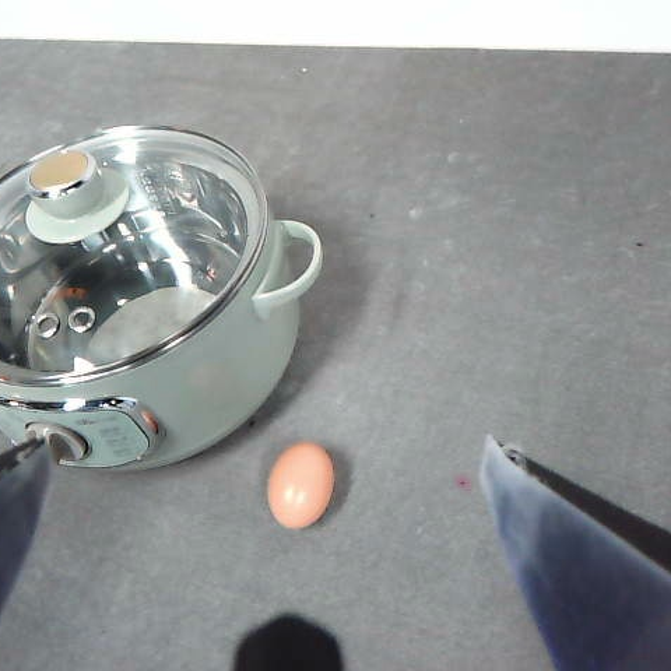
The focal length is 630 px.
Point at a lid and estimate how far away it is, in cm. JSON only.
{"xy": [99, 252], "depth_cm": 50.9}
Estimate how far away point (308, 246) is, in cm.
58.6
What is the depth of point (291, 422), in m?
0.47
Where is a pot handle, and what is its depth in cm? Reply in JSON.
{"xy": [264, 301], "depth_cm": 39.7}
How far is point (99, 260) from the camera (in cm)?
51.3
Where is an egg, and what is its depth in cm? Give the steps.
Location: (302, 475)
Opposite edges: (300, 443), (300, 527)
Size in pixels = 527 - 443 = 84 px
Physical size ≈ 5.5 cm
Distance = focal length × physical size / size in pixels = 630 × 5.5 / 84 = 41.2 cm
